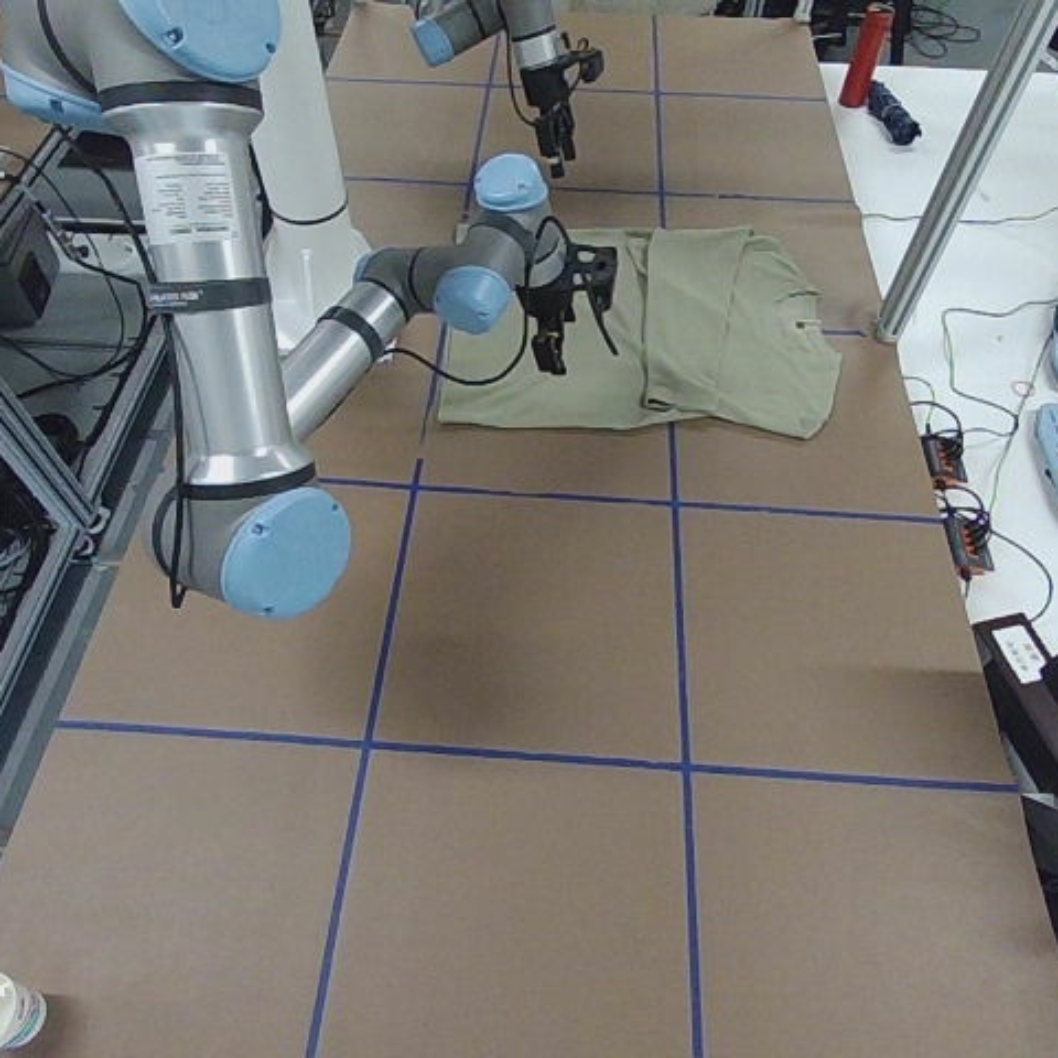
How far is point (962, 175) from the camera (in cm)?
117.0
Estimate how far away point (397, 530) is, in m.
1.205
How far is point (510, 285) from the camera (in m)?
0.893
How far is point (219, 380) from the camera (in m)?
0.643
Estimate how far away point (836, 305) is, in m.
1.493
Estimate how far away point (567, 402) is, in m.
1.350
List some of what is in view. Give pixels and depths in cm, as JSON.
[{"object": "dark blue folded umbrella", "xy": [887, 109], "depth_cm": 201.7}, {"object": "red water bottle", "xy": [869, 54], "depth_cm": 197.8}]
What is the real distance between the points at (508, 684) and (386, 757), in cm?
17.8
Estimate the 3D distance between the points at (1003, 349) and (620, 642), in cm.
105.3
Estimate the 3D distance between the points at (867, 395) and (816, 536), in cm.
31.7
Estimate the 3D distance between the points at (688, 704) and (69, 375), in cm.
212.6
